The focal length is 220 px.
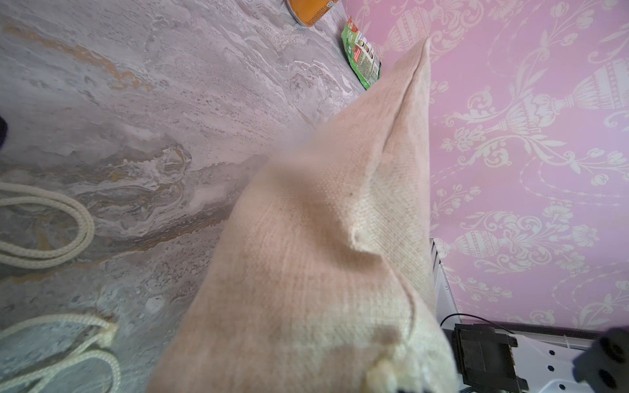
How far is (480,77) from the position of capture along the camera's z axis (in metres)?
0.498

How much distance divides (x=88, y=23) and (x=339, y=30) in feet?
1.482

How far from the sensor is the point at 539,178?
50.0 centimetres

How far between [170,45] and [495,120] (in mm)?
632

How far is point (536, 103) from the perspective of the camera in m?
0.464

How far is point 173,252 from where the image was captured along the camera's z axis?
0.537ft

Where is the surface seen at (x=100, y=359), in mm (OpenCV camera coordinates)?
(-121, 89, 125)

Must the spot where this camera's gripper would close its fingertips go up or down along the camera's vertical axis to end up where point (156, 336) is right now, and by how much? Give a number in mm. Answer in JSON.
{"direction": "down", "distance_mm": 38}

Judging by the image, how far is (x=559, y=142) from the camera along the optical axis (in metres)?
0.464

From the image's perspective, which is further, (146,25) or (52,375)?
(146,25)

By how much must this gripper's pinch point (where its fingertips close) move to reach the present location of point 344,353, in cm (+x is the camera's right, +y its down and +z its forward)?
(0.7, -1.7, -4.6)

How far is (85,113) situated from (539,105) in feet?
2.339

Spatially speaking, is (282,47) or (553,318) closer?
(282,47)

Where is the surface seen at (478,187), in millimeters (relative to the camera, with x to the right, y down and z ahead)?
(430, -14, 568)

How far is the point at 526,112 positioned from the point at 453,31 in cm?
23.1

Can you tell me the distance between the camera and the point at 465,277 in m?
0.661

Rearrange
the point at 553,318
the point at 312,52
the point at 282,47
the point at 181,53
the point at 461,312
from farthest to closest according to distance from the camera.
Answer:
1. the point at 461,312
2. the point at 553,318
3. the point at 312,52
4. the point at 282,47
5. the point at 181,53

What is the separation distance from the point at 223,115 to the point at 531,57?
0.608m

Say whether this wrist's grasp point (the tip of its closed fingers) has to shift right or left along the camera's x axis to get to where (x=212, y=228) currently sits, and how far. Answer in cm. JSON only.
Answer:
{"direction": "left", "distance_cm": 8.5}

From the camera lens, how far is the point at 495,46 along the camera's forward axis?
469 mm

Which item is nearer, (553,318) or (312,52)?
(312,52)

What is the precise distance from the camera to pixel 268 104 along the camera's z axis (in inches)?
10.63

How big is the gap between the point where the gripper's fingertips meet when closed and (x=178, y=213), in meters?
0.134

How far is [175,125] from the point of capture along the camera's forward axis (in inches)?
7.21

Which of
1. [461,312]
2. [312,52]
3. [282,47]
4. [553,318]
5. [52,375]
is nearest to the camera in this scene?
[52,375]

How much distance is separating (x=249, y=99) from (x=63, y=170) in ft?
0.544

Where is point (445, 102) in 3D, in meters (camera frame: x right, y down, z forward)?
(0.331, -0.211, 0.548)
